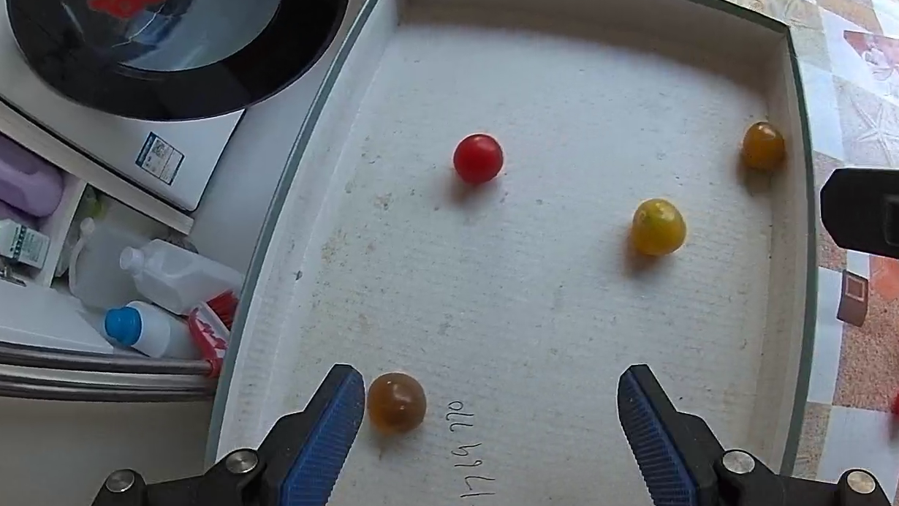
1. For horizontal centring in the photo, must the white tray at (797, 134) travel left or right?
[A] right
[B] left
B
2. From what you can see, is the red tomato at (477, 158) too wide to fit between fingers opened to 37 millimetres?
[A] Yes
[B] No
B
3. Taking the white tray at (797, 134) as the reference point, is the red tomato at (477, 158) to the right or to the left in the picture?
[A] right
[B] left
B
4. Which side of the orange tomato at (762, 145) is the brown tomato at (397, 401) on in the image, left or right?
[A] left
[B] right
A
